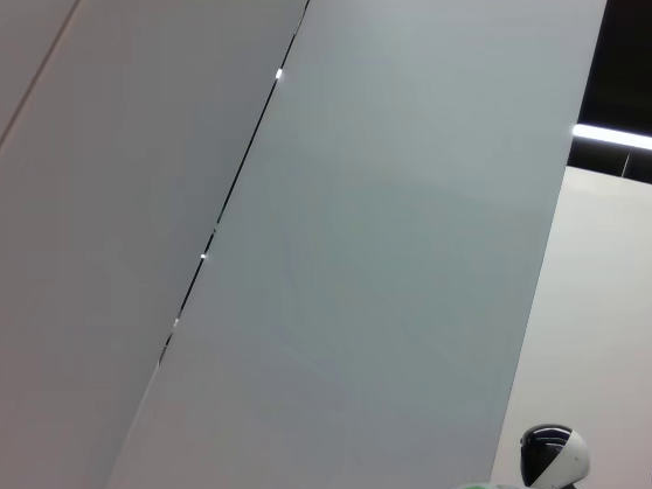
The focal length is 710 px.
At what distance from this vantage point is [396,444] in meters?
0.788

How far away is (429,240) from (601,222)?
2.944 m

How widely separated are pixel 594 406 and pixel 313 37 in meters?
2.701

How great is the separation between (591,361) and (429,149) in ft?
8.793

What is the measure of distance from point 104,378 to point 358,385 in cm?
27.5

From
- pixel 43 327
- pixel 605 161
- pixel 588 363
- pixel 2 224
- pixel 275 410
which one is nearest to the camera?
pixel 2 224

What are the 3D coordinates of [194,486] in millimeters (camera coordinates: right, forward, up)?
(-144, 792, -266)

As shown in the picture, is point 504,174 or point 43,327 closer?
point 43,327

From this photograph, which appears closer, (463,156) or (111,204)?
(111,204)

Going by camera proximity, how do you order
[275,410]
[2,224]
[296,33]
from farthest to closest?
[296,33] > [275,410] > [2,224]

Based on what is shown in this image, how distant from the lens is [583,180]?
12.214 feet

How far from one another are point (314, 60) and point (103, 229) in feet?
1.411

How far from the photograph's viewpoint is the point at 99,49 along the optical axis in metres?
0.570

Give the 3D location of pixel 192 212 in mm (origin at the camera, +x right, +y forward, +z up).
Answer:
(-152, 809, 36)

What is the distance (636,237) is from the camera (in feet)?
11.456

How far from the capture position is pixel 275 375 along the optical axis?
0.821m

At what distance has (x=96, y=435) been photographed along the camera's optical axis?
0.748 metres

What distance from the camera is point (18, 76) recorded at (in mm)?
492

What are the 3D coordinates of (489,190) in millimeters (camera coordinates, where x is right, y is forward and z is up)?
(199, 871, 66)

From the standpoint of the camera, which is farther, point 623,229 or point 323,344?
point 623,229

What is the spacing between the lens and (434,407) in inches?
31.39

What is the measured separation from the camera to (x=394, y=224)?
2.845ft

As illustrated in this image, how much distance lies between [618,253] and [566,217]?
298mm
